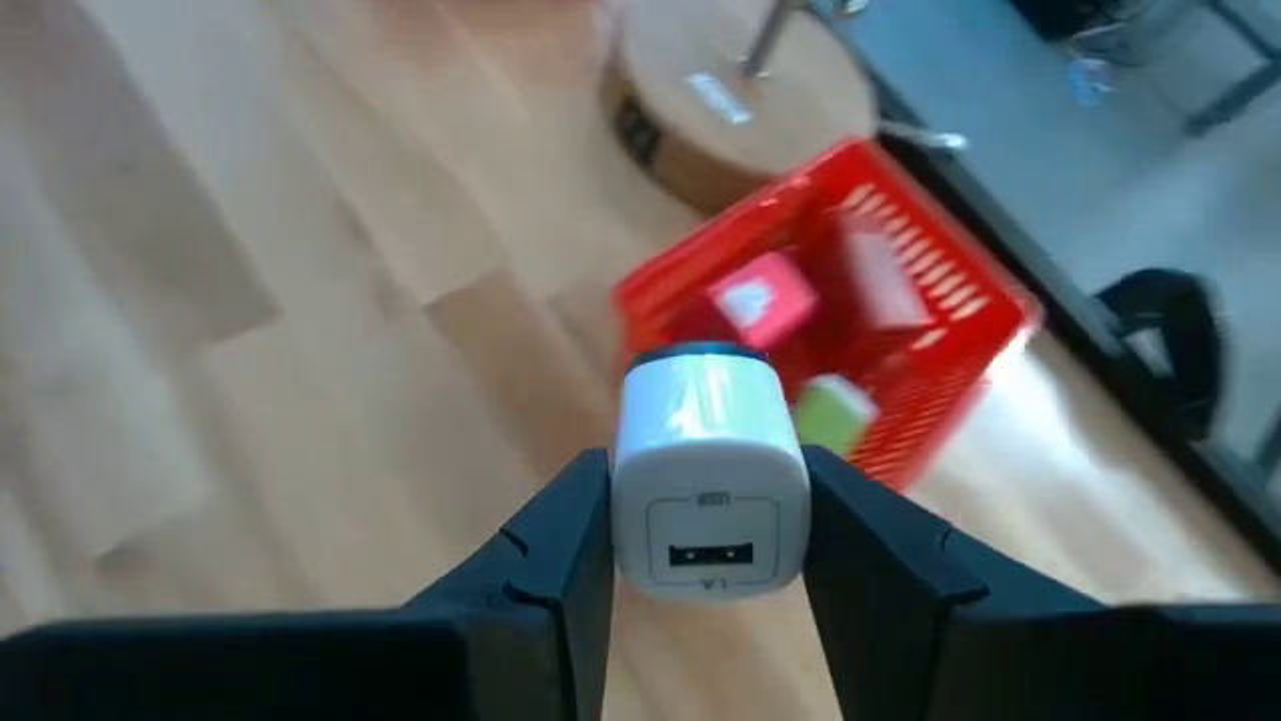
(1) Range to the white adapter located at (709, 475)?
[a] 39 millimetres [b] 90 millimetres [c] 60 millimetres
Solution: b
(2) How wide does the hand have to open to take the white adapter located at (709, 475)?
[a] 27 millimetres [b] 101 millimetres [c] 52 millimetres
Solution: a
